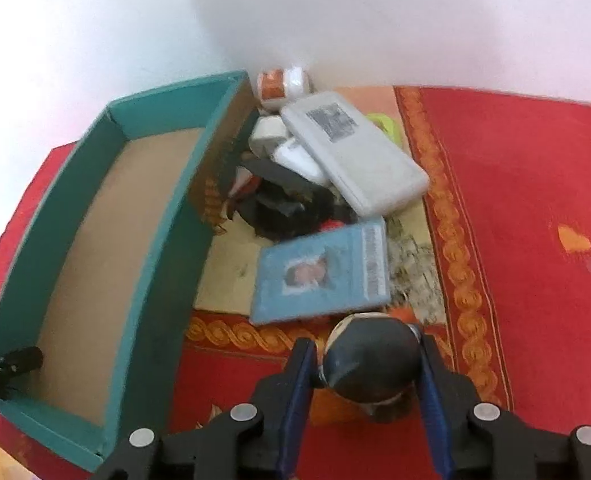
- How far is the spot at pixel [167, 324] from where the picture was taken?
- Maybe 7.8 inches.
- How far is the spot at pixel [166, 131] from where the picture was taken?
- Maybe 14.1 inches.
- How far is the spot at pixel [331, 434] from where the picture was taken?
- Maybe 6.5 inches.
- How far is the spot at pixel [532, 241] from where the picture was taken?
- Maybe 7.7 inches.
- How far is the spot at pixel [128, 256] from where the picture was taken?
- Maybe 10.7 inches.
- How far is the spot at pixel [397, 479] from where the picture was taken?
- Maybe 5.6 inches.
